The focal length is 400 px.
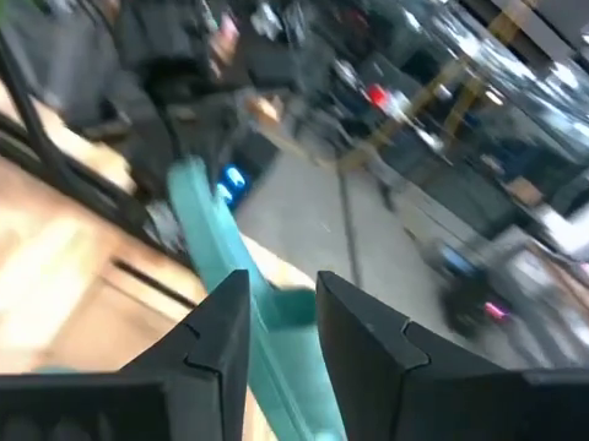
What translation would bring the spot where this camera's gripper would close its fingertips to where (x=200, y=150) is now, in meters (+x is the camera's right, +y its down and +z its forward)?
(-0.069, -0.070, 0.181)

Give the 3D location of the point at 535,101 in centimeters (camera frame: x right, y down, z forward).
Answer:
(267.7, -133.9, 472.1)

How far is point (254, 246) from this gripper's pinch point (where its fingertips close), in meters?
0.755

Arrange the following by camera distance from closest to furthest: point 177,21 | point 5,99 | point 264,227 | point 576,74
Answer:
point 177,21
point 5,99
point 264,227
point 576,74

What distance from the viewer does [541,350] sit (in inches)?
119.30

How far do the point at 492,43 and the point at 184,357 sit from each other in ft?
17.411

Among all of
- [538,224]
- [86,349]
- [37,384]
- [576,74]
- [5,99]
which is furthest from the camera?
[576,74]

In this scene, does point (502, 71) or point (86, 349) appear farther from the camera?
point (502, 71)

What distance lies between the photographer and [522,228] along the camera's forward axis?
12.877ft

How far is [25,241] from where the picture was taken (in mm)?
510

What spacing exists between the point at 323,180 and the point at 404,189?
1528mm

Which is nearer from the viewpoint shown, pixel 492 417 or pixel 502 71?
pixel 492 417

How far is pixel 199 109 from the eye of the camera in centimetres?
28.7

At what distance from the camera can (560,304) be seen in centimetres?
325.7

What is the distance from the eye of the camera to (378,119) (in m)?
4.473

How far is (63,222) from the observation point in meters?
0.574

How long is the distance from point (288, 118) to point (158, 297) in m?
4.216

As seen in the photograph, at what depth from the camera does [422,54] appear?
4.606 metres

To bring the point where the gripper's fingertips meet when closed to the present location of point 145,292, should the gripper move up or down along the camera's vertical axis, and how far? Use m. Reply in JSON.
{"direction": "down", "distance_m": 0.092}

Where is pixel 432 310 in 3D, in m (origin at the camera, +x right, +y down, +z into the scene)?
(1.133, 0.748, 3.451)

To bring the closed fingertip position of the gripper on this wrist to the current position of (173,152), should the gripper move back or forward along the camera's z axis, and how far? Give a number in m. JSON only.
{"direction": "forward", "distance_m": 0.175}

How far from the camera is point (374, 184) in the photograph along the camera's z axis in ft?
16.336

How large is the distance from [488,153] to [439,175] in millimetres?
597

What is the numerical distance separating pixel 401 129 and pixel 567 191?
1673 millimetres

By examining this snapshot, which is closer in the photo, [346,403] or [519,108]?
[346,403]

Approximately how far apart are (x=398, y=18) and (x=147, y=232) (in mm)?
4638

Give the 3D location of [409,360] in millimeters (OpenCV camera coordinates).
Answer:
(18, 22, 65)
